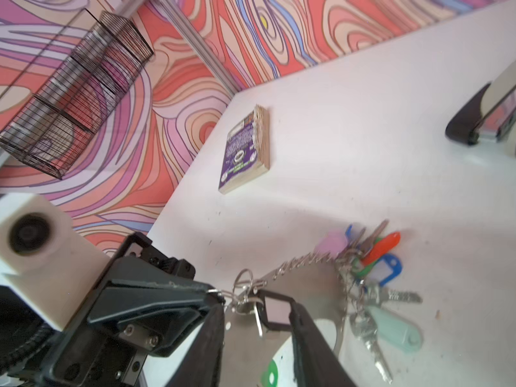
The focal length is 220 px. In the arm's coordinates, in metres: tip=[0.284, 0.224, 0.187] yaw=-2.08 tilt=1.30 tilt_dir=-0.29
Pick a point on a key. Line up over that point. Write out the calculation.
Key: at (364, 327)
Going straight down, the gripper lands at: (370, 363)
Offset right in the image ≈ 0.004 m
Offset up in the image ≈ 0.027 m
Image right, in the arm's axes = (cos(yaw), sin(yaw)) = (cos(-2.08), sin(-2.08)) = (-0.487, -0.873)
Image up, in the arm's axes = (-sin(yaw), cos(yaw)) = (0.873, -0.487)
Move = offset right · image right + offset up · image up = 0.004 · (-0.487, -0.873) + 0.027 · (0.873, -0.487) = (0.022, -0.017) m
Target = tip + move = (0.284, 0.224) + (0.022, -0.017) = (0.306, 0.207) m
Distance to move = √(0.022² + (-0.017)²) = 0.028 m
Lined up to begin with (within 0.02 m)? 0.028 ≥ 0.02, so no
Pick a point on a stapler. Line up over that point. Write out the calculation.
Stapler: at (508, 109)
Going straight down, the gripper lands at: (370, 363)
Offset right in the image ≈ 0.198 m
Offset up in the image ≈ 0.165 m
Image right, in the arm's axes = (cos(yaw), sin(yaw)) = (cos(-2.08), sin(-2.08)) = (-0.487, -0.873)
Image up, in the arm's axes = (-sin(yaw), cos(yaw)) = (0.873, -0.487)
Move = offset right · image right + offset up · image up = 0.198 · (-0.487, -0.873) + 0.165 · (0.873, -0.487) = (0.048, -0.253) m
Target = tip + move = (0.284, 0.224) + (0.048, -0.253) = (0.332, -0.029) m
Distance to move = √(0.048² + (-0.253)²) = 0.258 m
Lined up to begin with (within 0.02 m)? 0.258 ≥ 0.02, so no
